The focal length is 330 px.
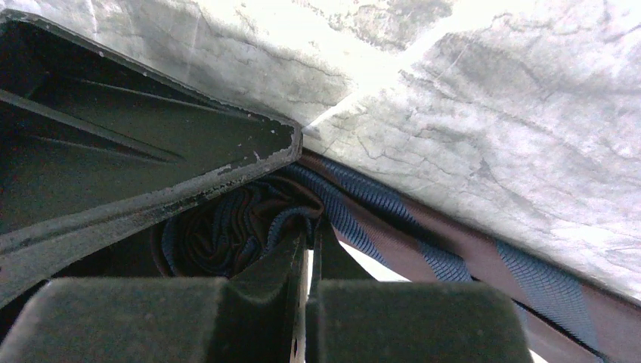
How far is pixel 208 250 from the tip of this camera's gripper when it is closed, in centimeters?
4.8

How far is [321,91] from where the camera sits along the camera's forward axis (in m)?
0.09

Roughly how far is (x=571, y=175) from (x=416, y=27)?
49 millimetres

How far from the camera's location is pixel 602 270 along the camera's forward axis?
0.10 m

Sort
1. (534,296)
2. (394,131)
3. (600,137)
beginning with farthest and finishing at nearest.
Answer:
(534,296) → (394,131) → (600,137)

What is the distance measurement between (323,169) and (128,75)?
0.219 ft

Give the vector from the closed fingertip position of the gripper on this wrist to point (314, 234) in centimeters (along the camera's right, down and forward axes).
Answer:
(0.2, 0.1, -3.2)

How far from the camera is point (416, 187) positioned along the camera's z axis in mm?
105

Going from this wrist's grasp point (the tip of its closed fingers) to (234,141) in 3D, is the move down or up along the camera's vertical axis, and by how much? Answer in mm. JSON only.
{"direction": "up", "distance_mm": 30}

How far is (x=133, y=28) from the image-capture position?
0.341 ft

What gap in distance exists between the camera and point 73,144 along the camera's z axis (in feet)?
0.28

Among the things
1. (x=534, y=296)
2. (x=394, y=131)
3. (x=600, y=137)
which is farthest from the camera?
(x=534, y=296)

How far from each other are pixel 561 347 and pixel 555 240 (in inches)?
2.67

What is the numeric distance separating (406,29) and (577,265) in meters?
0.09

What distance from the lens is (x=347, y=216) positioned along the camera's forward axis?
0.13 metres

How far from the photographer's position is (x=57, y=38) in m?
0.09

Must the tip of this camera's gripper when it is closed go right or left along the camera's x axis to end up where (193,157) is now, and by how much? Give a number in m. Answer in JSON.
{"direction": "left", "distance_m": 0.031}

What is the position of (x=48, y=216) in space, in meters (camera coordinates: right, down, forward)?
(-0.064, 0.008, 0.075)

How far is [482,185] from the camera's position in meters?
0.09

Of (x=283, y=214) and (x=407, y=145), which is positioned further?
(x=283, y=214)

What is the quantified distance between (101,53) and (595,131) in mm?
120

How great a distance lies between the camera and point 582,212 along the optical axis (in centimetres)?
8.2

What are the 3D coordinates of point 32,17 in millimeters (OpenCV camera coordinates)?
(-76, -42, 85)

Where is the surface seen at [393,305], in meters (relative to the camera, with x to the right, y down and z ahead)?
(0.006, 0.012, 0.032)

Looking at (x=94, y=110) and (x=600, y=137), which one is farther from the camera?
(x=94, y=110)

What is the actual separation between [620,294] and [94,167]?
0.16 meters
